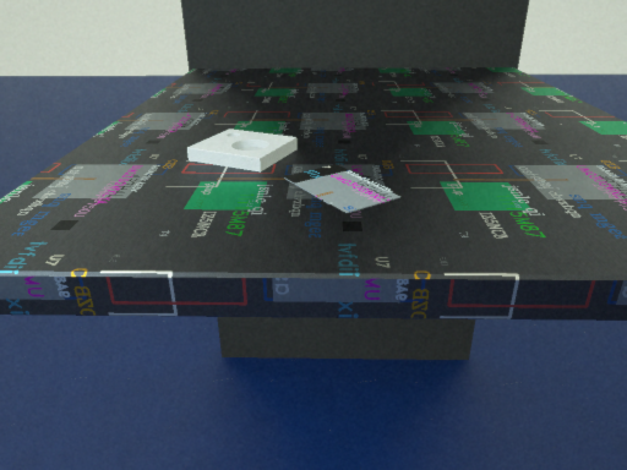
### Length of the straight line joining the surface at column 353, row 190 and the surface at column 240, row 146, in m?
0.14 meters

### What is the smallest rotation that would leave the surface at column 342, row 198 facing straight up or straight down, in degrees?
0 deg

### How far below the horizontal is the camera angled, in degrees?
27 deg

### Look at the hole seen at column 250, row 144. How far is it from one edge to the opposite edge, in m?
0.03 meters

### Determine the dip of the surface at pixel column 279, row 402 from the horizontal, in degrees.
0 deg

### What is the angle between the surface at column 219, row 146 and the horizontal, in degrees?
1 deg

